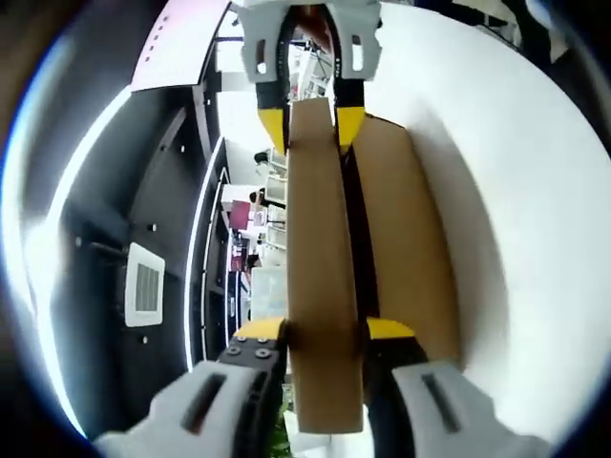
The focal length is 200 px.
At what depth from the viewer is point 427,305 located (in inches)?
5.52

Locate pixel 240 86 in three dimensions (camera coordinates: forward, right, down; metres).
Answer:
(3.682, -1.902, -3.532)

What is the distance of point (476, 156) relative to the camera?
0.13m

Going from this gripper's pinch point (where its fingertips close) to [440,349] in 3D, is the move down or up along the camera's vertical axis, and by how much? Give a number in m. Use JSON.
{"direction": "down", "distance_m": 0.050}

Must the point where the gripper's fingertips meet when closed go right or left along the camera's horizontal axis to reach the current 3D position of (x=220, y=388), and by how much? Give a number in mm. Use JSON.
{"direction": "left", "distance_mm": 33}

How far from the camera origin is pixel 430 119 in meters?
0.18

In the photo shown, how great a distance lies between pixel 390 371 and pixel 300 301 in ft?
0.23

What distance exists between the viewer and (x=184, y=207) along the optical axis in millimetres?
3522

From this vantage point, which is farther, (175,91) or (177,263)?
(177,263)

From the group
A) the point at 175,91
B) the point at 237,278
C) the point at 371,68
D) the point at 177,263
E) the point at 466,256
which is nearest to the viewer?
the point at 371,68

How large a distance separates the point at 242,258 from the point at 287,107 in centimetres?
385.5

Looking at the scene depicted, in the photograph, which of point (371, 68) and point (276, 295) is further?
point (276, 295)

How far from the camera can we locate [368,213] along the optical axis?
6.29 inches

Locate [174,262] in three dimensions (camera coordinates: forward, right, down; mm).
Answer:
(3138, -2790, 607)

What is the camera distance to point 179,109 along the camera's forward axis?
2568 mm

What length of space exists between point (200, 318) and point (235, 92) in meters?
5.82

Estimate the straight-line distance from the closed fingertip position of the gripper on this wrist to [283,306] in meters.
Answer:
1.13

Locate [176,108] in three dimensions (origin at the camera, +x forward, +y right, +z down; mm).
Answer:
(2461, -2599, -2254)

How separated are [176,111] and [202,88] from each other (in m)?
1.22

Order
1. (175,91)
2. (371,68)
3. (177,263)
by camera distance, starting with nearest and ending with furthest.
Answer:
(371,68) → (175,91) → (177,263)

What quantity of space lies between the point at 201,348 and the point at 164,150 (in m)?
4.69

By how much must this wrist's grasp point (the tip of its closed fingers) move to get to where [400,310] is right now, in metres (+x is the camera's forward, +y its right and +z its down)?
(0.010, 0.064, 0.009)

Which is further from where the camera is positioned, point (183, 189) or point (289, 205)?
point (183, 189)

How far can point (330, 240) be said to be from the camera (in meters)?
0.13

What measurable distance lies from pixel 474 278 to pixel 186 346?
4.70 metres

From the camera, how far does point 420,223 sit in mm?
170

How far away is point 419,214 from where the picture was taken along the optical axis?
174 millimetres
